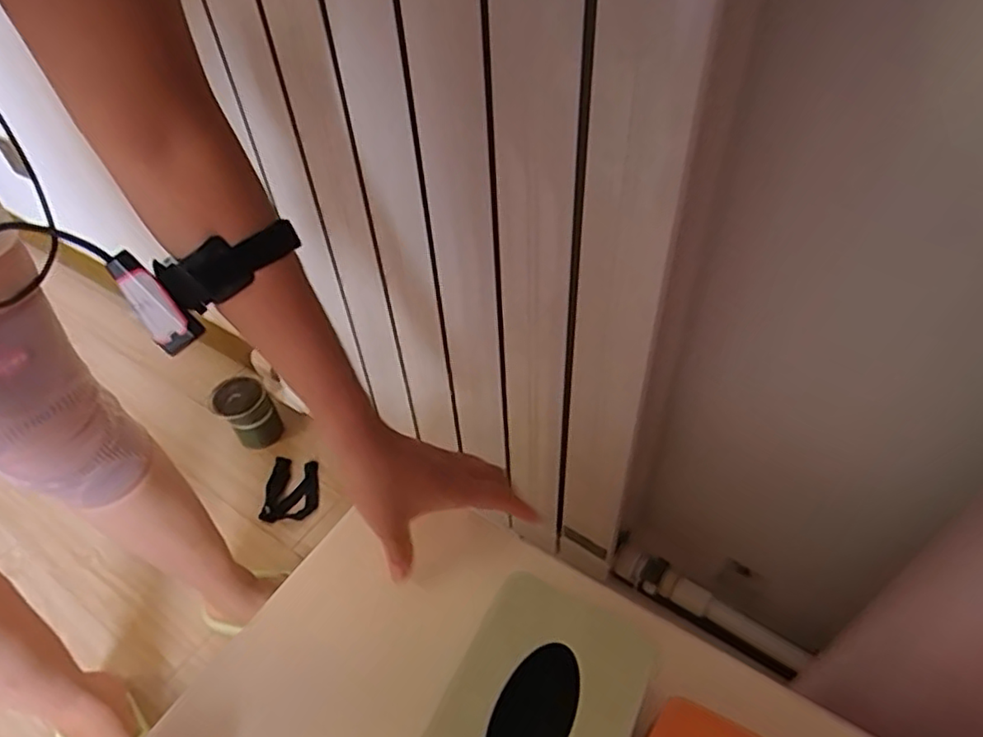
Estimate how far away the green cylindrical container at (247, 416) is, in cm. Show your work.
Edges: (223, 380), (276, 442)
Actual size ≈ 14.3 cm
Size in the image = √((276 − 223)² + (442 − 380)²) = 82 px
Focal length ≈ 620 px
Depth = focal length × actual size / size in the image = 620 × 14.3 / 82 = 108.1 cm
